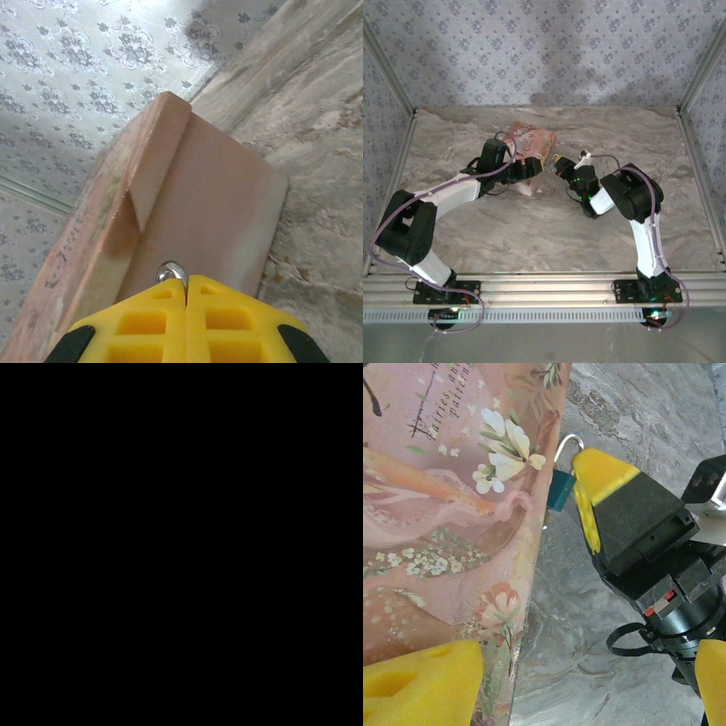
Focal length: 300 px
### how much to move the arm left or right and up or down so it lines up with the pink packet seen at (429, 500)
5.0 centimeters left; 4.3 centimeters up

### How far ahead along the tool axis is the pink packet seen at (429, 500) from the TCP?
2.1 centimeters

